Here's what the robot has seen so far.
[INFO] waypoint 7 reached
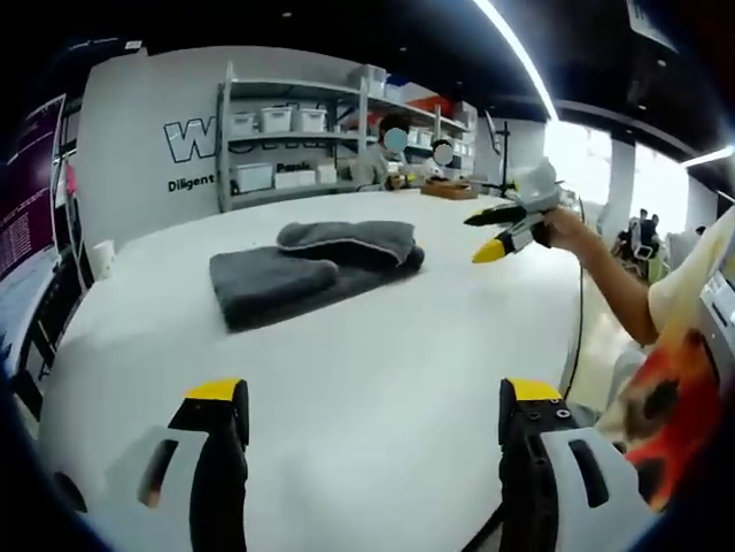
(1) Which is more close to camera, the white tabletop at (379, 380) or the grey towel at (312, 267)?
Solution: The white tabletop
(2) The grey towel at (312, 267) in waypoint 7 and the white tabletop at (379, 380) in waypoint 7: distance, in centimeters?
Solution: 17.9cm
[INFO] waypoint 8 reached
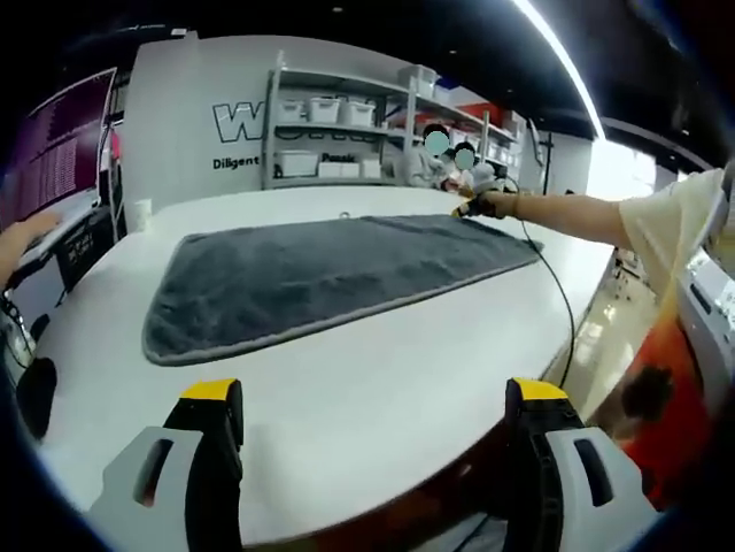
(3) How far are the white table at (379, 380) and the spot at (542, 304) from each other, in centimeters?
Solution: 25.4cm
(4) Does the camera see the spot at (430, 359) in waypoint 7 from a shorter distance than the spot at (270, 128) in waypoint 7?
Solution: Yes
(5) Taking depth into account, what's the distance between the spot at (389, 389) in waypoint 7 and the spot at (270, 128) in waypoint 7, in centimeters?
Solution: 230.3cm
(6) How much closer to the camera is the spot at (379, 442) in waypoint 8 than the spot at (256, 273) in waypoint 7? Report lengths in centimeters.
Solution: 19.4cm
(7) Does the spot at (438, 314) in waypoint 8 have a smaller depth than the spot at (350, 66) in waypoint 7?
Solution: Yes
